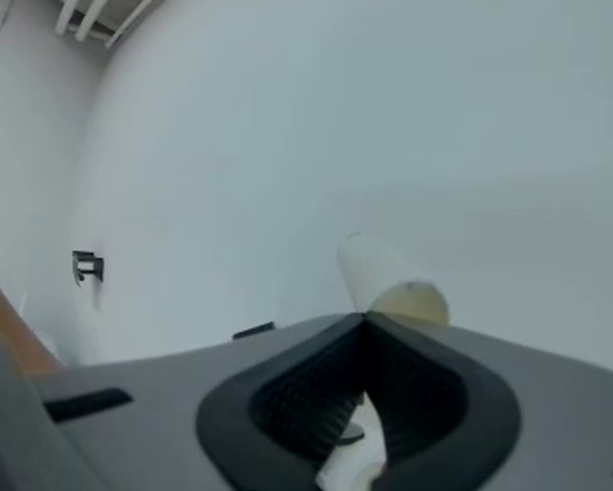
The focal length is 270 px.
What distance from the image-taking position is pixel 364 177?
1.197ft

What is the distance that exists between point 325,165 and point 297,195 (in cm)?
7.0

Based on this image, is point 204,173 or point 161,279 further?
point 161,279

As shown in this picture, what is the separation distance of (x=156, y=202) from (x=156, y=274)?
201 mm

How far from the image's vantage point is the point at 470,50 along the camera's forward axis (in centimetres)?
25.9

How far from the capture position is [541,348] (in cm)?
23.5

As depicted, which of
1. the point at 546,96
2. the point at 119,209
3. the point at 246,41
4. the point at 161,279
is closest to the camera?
the point at 546,96

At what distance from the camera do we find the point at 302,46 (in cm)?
44.3

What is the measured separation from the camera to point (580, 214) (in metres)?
0.20

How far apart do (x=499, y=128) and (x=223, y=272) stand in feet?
1.76

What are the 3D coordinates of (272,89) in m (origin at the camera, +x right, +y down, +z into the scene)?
(-0.080, -0.310, 0.484)

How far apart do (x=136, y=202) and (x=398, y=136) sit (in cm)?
85.8

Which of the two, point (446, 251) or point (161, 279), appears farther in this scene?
point (161, 279)

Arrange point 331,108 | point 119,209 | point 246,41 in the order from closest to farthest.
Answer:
point 331,108 → point 246,41 → point 119,209

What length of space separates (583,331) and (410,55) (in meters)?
0.45

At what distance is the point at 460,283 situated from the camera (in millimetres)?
291

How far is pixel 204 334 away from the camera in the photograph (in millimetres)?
590

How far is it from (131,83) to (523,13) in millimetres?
1559

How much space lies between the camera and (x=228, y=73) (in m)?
0.58

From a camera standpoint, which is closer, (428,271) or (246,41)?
(428,271)

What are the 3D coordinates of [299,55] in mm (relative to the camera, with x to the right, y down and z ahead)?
(-29, -372, 447)

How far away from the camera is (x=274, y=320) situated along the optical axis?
465 mm

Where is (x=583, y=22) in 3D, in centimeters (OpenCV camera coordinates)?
(37.3, -29.1, 15.2)
